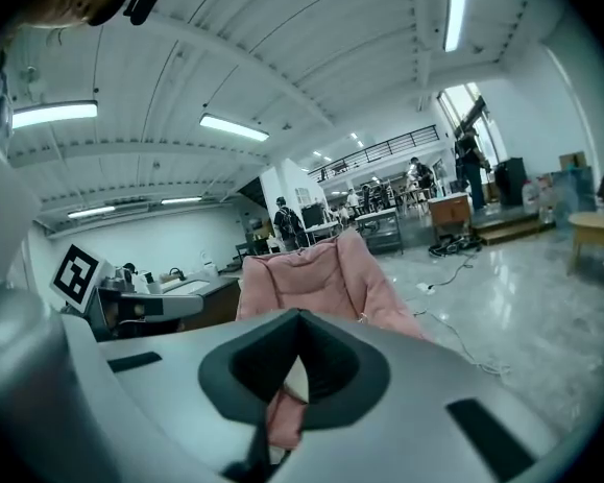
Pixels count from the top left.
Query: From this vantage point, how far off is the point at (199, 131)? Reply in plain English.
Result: That's 6.3 feet.
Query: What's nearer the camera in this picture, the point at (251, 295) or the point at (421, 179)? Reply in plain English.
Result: Should be the point at (251, 295).
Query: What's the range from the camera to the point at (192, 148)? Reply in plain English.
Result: Somewhere near 7.2 feet.
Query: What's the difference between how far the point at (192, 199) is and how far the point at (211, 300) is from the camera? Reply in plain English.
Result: About 10.3 feet.
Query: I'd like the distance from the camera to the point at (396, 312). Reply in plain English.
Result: 1.5 feet.
